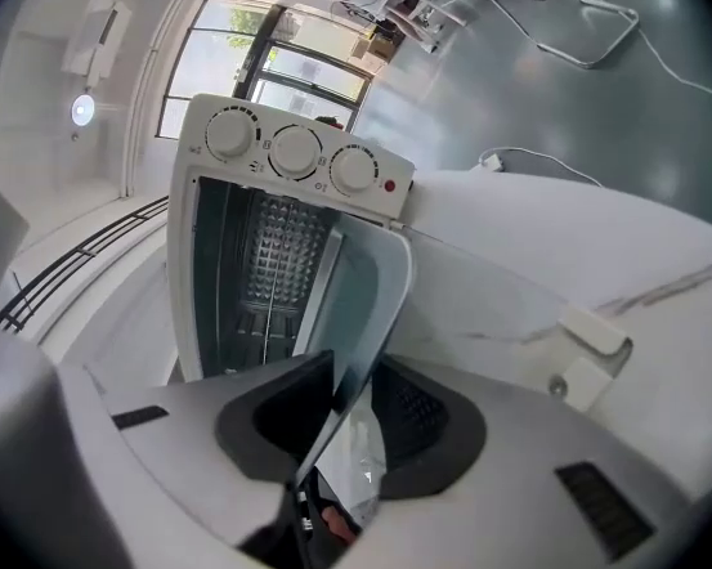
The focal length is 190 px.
<question>Depth to the surface at <195, 119>, please.</question>
<answer>10.9 cm</answer>
<question>How far apart are the surface at <260, 107> and the surface at <290, 277> in real space, point to point?</question>
<answer>40.0 cm</answer>
<question>I want to know how far the surface at <187, 250> is from the camera.</question>
<answer>16.9 cm</answer>
<question>Who is nearer to the camera, the surface at <290, 277> or the surface at <260, 107>?</question>
<answer>the surface at <260, 107></answer>
<question>Tell me the distance from the viewpoint to the surface at <200, 169>.</question>
<answer>13.6 cm</answer>
<question>What's the distance to the surface at <314, 110> from the camera position?</question>
<answer>311.4 cm</answer>
<question>What's the spatial distance between the surface at <200, 169> and the surface at <295, 286>?</question>
<answer>38.6 cm</answer>
